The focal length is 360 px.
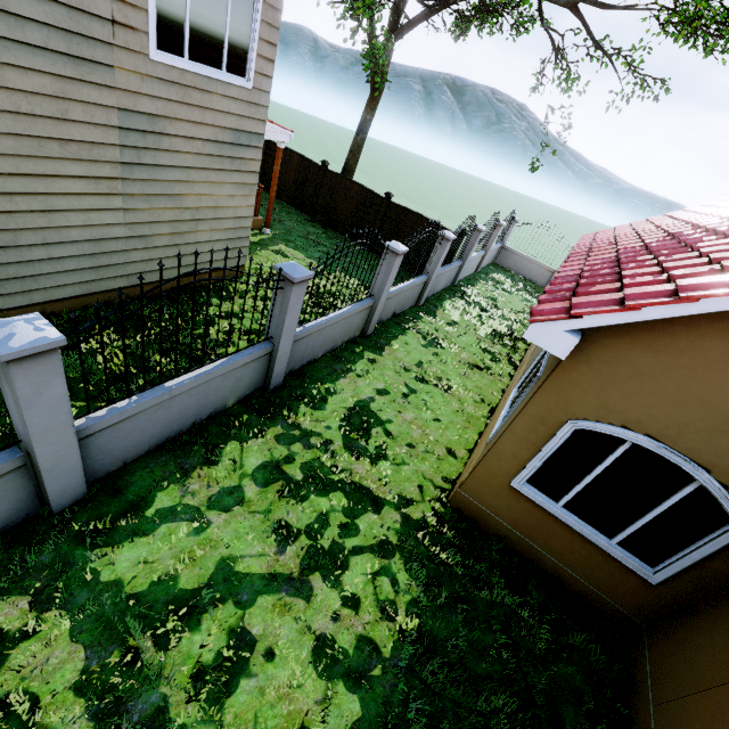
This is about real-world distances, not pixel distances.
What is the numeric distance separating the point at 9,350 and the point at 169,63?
5408 mm

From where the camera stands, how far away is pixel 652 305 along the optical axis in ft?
11.1

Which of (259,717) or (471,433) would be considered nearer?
(259,717)

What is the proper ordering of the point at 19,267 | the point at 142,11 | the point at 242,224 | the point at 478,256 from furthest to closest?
the point at 478,256 → the point at 242,224 → the point at 19,267 → the point at 142,11

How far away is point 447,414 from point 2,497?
268 inches

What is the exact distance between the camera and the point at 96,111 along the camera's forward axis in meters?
5.26

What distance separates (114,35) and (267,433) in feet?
19.5

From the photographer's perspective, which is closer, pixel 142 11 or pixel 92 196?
pixel 142 11

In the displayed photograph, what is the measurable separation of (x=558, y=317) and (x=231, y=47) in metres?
7.08

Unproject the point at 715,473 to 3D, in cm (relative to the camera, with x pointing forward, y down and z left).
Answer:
(384, 115, -370)

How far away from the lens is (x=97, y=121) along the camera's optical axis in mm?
5324

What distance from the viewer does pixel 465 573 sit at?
200 inches

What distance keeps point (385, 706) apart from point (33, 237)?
7.65 meters

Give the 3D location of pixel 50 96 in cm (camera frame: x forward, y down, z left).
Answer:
(480, -353, 413)

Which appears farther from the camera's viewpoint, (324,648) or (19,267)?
(19,267)

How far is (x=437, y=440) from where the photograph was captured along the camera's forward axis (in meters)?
7.06

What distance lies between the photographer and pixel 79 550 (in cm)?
388

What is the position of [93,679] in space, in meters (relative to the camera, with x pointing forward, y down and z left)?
(3.19, 2.76, 2.37)

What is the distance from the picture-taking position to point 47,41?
177 inches

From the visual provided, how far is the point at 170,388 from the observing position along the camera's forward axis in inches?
183

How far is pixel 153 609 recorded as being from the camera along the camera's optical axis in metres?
3.69

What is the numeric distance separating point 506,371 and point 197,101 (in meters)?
9.20

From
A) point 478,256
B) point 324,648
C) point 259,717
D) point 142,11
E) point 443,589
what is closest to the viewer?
point 259,717
